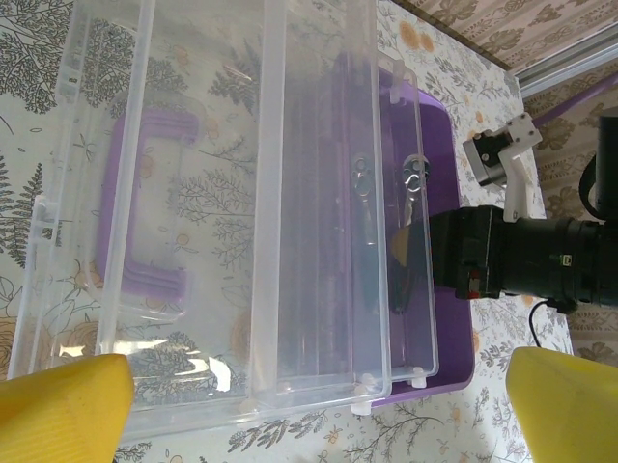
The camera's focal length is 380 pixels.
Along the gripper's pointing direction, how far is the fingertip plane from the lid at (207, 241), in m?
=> Around 0.171m
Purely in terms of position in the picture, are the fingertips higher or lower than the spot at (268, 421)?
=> Higher
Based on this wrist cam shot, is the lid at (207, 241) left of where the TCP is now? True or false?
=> True
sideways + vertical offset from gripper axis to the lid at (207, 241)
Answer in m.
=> 0.078m left, 0.053m down
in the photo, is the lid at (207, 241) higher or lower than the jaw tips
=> Higher
